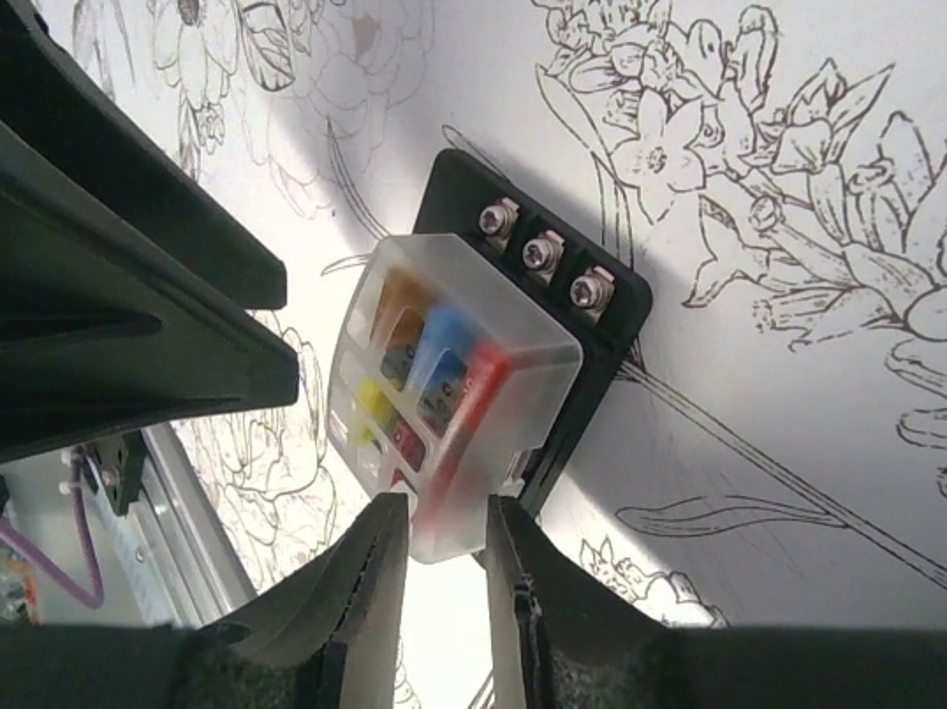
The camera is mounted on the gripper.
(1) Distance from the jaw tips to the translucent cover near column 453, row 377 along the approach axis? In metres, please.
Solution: 0.014 metres
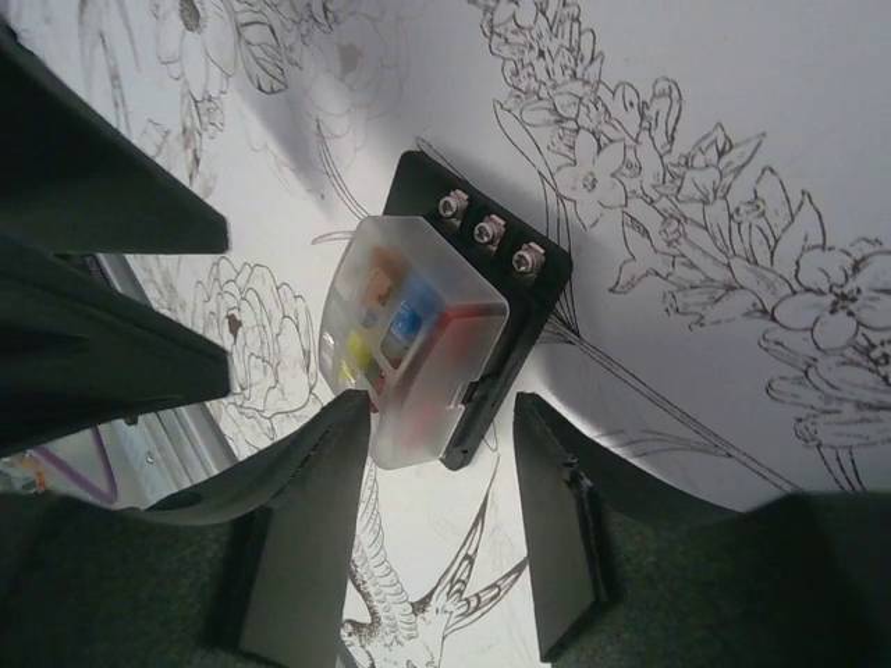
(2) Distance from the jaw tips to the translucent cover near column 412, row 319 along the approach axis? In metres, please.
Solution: 0.010 metres
